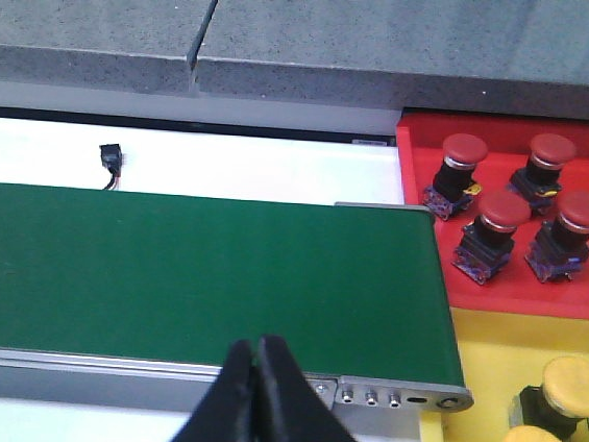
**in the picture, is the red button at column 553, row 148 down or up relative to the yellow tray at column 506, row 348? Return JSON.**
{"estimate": "up"}

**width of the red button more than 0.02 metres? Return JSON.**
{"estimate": true}

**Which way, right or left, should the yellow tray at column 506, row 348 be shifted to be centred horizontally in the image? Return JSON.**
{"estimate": "left"}

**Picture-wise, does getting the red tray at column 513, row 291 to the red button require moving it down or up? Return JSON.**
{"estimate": "up"}

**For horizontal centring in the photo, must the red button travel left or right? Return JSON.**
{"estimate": "left"}

